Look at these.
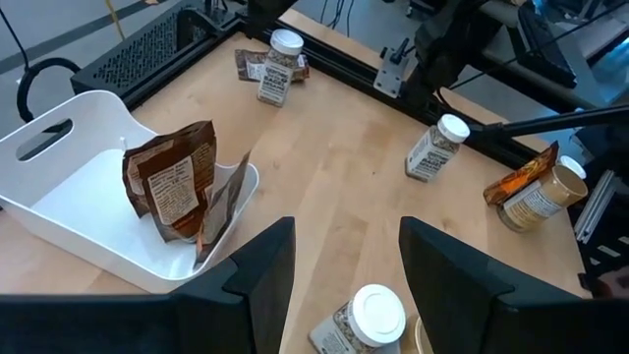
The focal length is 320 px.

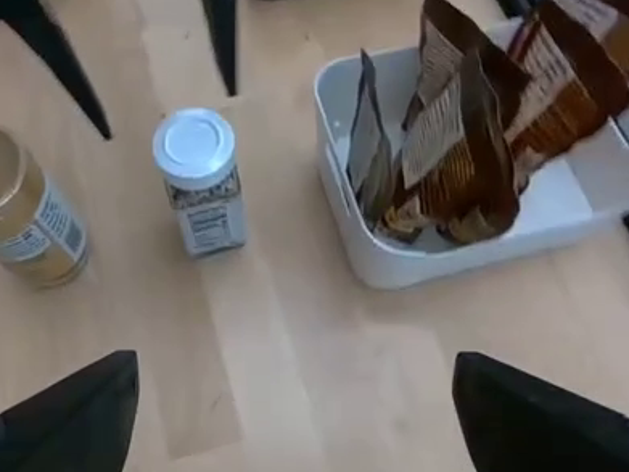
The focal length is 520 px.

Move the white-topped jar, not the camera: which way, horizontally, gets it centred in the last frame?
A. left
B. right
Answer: B
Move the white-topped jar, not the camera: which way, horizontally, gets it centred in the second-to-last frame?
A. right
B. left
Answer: B
